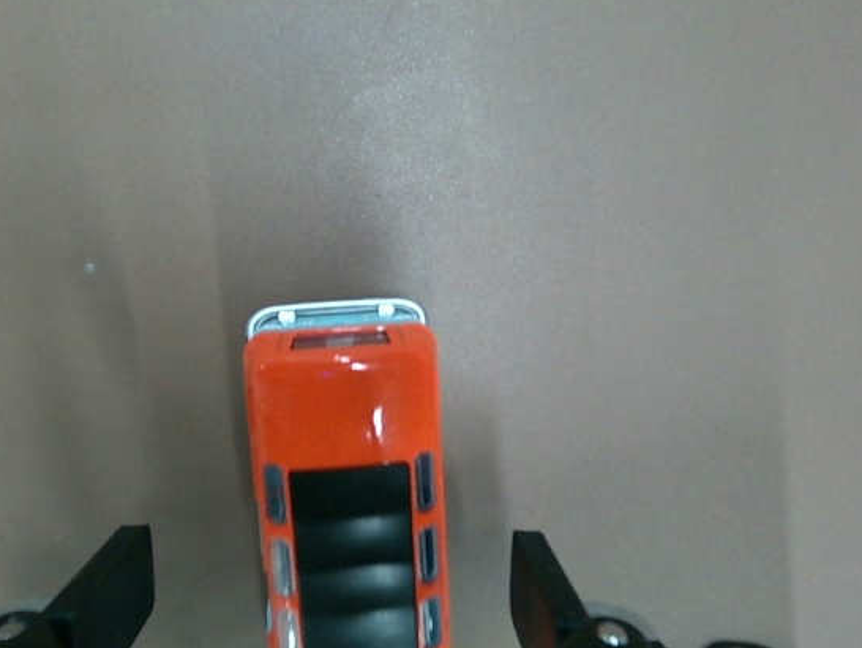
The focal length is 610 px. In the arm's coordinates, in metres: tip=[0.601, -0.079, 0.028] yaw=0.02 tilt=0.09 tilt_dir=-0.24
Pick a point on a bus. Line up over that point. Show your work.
Bus: at (348, 528)
Where the gripper would land: (337, 545)
Error right in the image ≈ 0.002 m
Error up in the image ≈ 0.015 m
Image right, in the arm's axes = (cos(yaw), sin(yaw)) = (cos(0.02), sin(0.02)) = (1.000, 0.020)
Image up, in the arm's axes = (-sin(yaw), cos(yaw)) = (-0.020, 1.000)
Move = error right · image right + error up · image up = 0.002 · (1.000, 0.020) + 0.015 · (-0.020, 1.000) = (0.002, 0.015) m
Target = tip + move = (0.601, -0.079) + (0.002, 0.015) = (0.603, -0.064) m
Length of the move = √(0.002² + 0.015²) = 0.015 m
Lined up already (within 0.02 m)? 0.015 < 0.02, so yes
